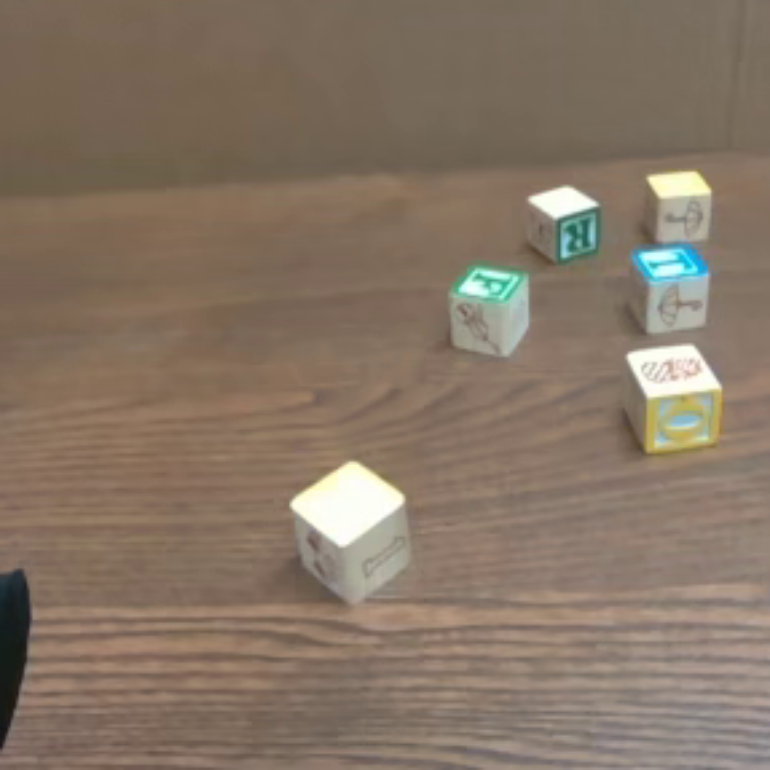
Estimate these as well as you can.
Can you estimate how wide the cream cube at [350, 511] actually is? About 4.1 cm across.
